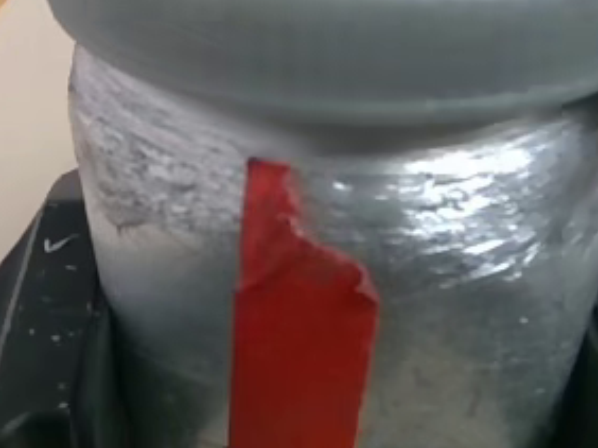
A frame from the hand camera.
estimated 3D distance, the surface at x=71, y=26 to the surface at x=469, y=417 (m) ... 0.04
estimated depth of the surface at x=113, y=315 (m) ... 0.07
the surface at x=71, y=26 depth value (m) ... 0.06
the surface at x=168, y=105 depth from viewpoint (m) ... 0.06
